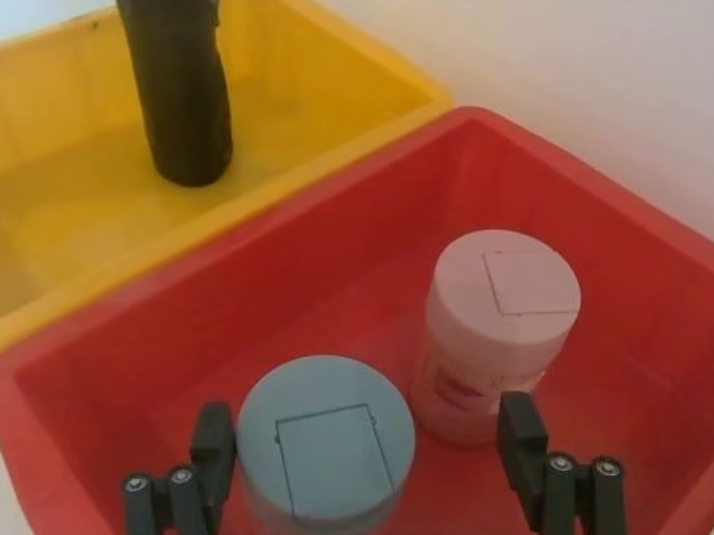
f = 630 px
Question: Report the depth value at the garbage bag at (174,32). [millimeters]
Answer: 271

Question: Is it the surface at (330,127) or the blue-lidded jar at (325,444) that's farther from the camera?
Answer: surface at (330,127)

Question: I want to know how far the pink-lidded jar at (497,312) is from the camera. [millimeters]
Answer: 200

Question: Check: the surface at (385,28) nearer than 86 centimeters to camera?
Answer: yes

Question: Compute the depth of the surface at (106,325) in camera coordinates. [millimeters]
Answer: 206

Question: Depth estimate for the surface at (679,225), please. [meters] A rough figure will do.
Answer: 0.25

